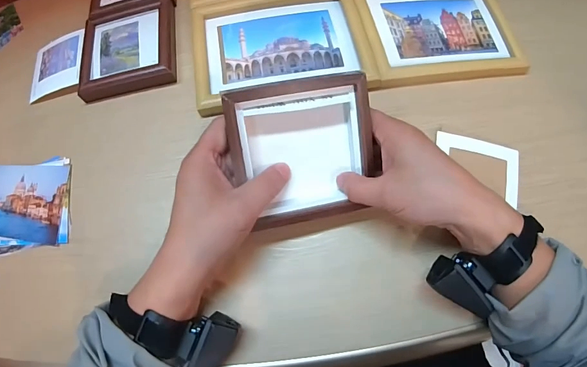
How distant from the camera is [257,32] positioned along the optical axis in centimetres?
43.7

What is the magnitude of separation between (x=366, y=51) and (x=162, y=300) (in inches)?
12.74

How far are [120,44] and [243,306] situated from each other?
0.340 m

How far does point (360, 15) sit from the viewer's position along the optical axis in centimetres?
42.9

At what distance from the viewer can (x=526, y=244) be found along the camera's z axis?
27.9cm

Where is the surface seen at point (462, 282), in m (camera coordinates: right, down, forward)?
(0.144, 0.083, 0.306)

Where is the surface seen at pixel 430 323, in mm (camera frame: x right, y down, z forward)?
(133, 132, 346)

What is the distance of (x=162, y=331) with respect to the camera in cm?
29.6

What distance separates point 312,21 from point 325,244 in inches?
10.09

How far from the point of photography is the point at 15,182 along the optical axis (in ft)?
1.306

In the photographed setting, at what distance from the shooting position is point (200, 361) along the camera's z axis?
0.310 meters

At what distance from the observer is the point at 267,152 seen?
1.121 feet

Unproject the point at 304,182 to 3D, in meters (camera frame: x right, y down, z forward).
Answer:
(0.010, 0.000, 0.348)

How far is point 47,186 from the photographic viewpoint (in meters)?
0.396

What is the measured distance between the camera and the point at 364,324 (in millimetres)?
352
